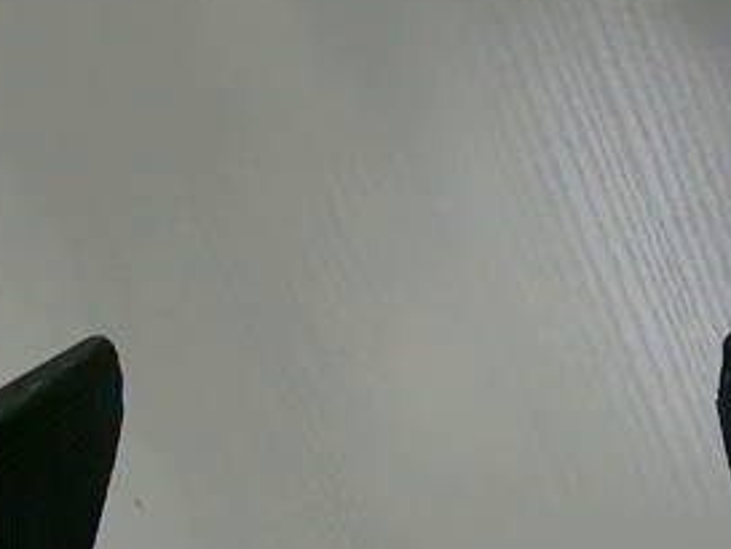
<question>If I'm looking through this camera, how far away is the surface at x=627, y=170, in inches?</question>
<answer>9.6 in.</answer>
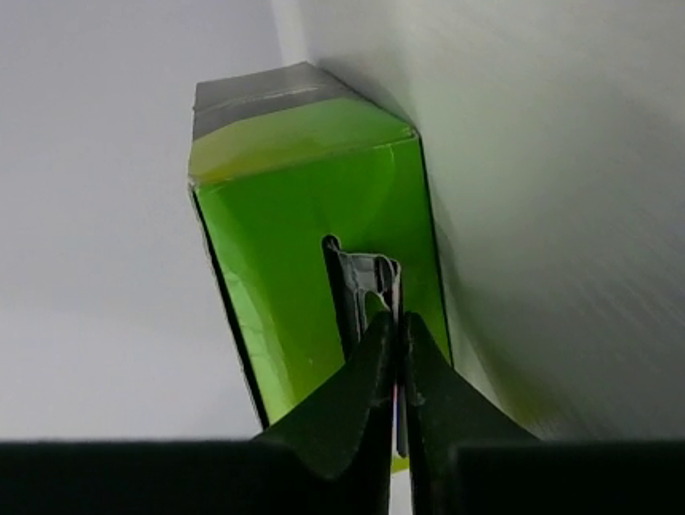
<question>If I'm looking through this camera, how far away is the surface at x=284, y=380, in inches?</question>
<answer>6.0 in.</answer>
